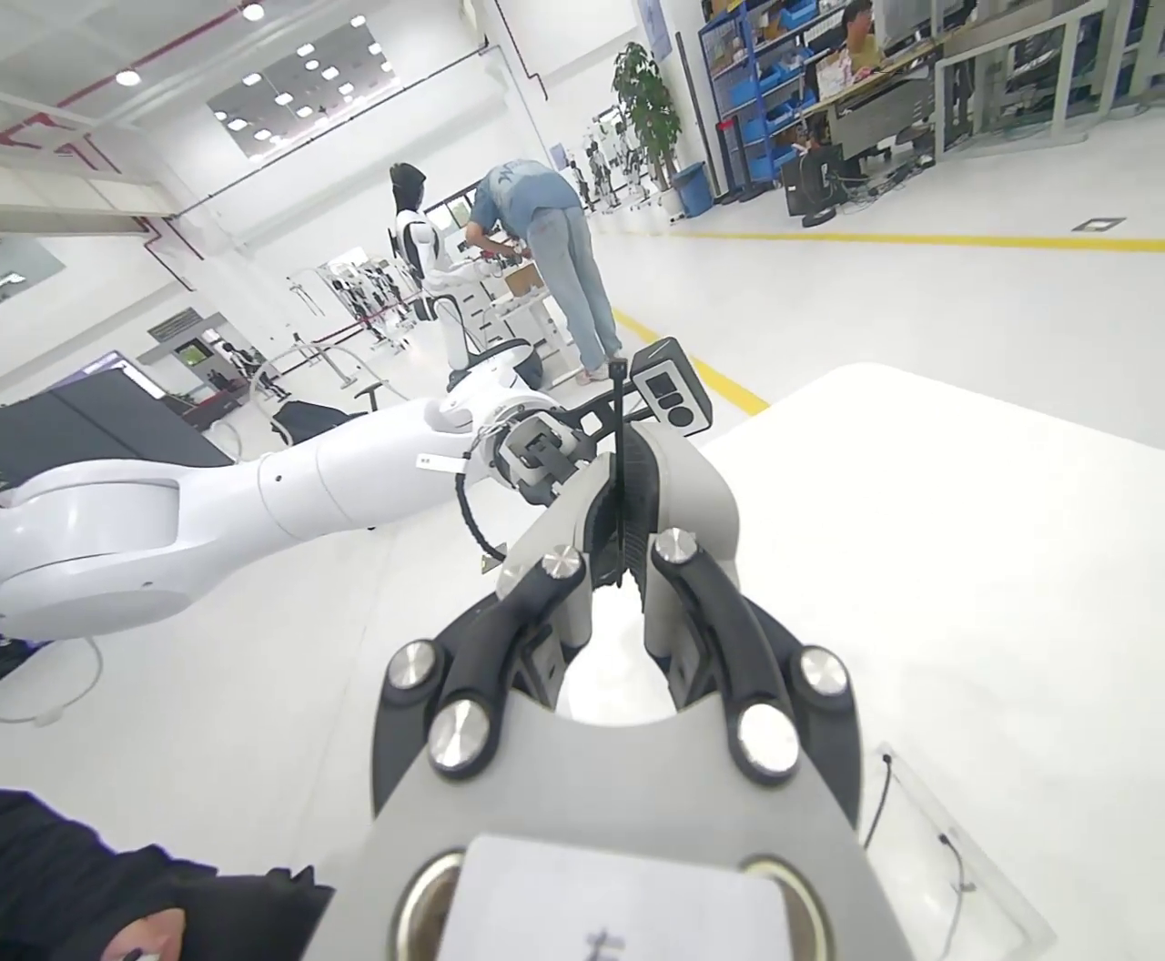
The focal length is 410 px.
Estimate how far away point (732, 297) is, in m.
2.799
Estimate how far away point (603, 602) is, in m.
0.485
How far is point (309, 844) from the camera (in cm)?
110.3
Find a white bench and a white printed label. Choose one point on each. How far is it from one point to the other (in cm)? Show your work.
White bench: pixel (912, 545), depth ≈ 39.0 cm
White printed label: pixel (618, 901), depth ≈ 4.5 cm
Gap across the image ≈ 28.7 cm
Depth gap = 39.0 − 4.5 = 34.5 cm
Total distance = √(gap across the image² + depth gap²) = √(28.7² + 34.5²) = 44.9 cm
